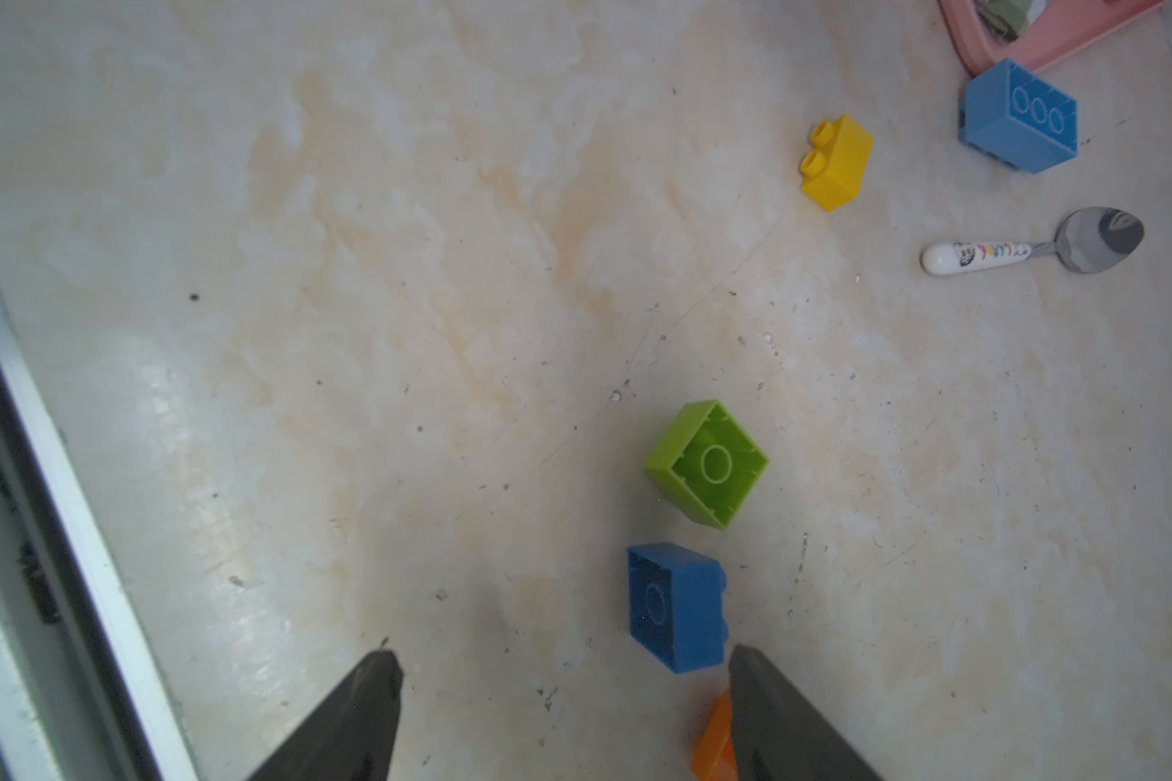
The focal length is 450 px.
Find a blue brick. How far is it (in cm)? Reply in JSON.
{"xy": [677, 580], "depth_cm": 14.2}
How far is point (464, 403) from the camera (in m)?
0.15
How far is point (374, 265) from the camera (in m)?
0.15
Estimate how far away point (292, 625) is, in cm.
13.3
